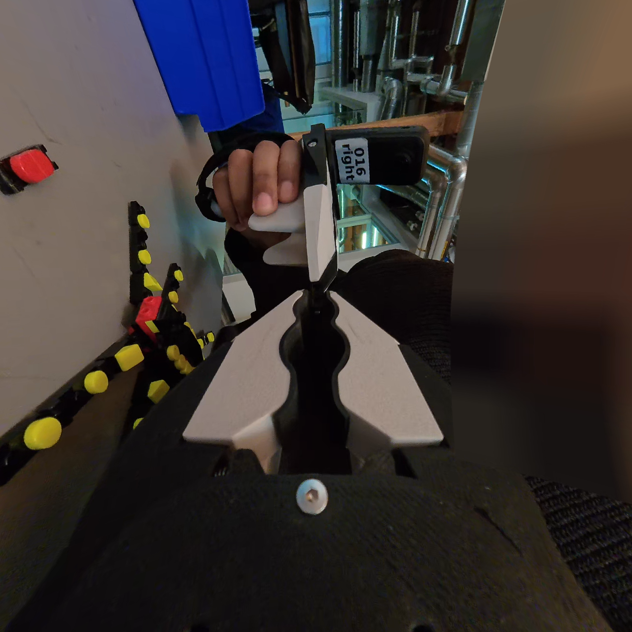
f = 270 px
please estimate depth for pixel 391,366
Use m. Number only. 0.084
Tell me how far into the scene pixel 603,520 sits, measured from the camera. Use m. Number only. 0.146
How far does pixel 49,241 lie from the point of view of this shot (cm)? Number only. 9.6
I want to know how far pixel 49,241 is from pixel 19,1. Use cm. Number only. 10.3
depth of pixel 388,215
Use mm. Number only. 3836
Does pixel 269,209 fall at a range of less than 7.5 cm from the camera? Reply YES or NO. NO
